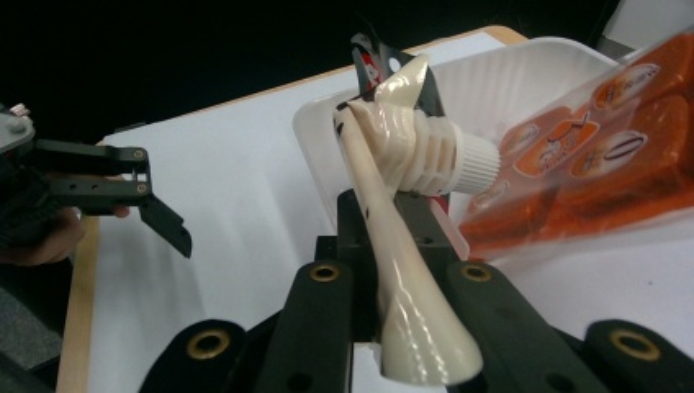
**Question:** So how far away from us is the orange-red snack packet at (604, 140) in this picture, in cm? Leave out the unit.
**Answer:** 19.4

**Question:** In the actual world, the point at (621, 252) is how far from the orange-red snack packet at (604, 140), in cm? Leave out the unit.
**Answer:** 11.1

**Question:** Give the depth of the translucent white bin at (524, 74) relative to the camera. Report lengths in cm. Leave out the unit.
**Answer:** 30.4

